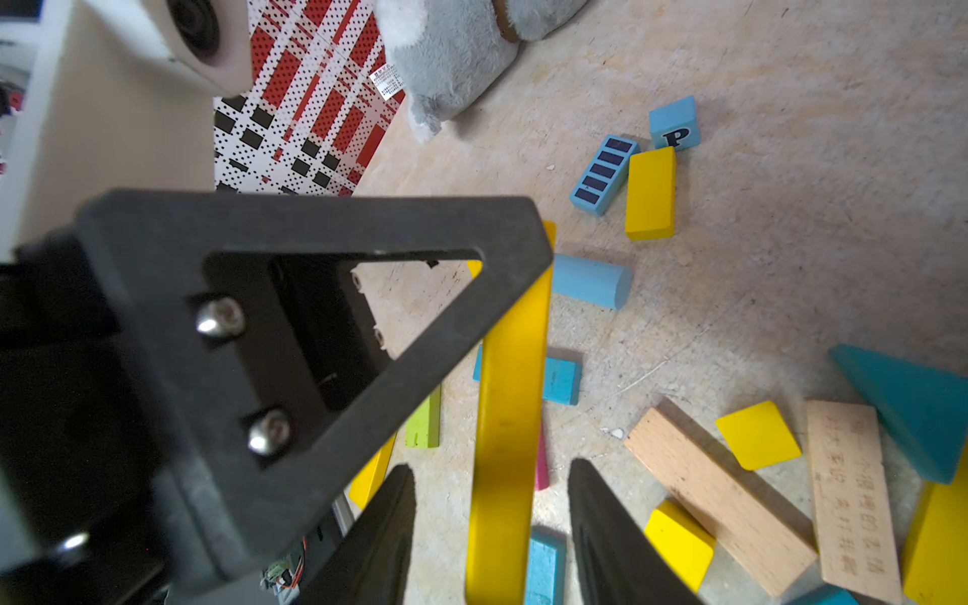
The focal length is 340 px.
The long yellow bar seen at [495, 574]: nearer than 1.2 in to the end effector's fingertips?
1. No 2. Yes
2.
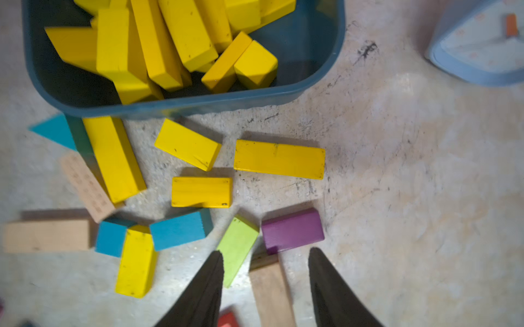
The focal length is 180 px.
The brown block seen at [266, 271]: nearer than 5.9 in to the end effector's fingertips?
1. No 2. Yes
2.
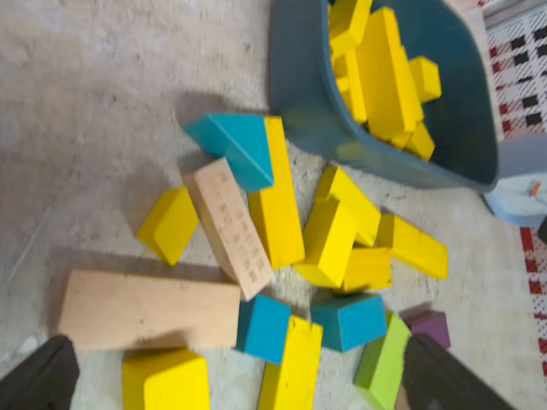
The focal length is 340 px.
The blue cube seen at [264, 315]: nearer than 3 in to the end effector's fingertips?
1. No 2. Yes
1.
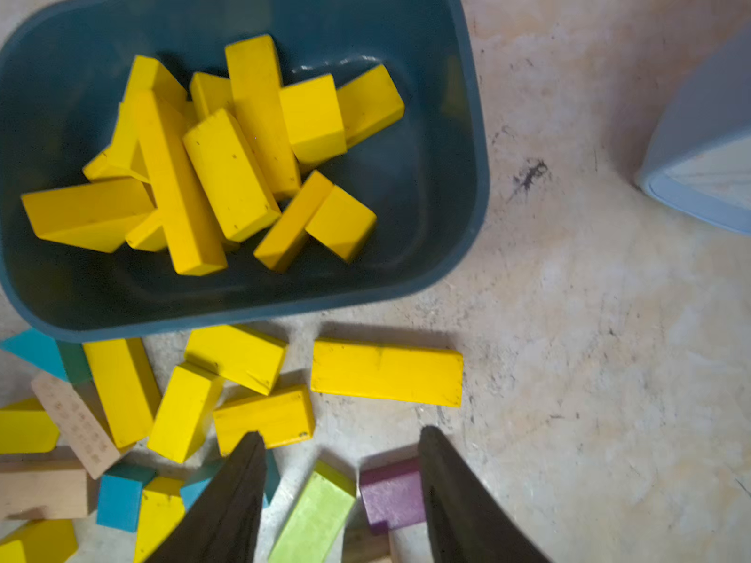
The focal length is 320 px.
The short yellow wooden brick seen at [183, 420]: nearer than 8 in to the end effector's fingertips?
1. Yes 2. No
1.
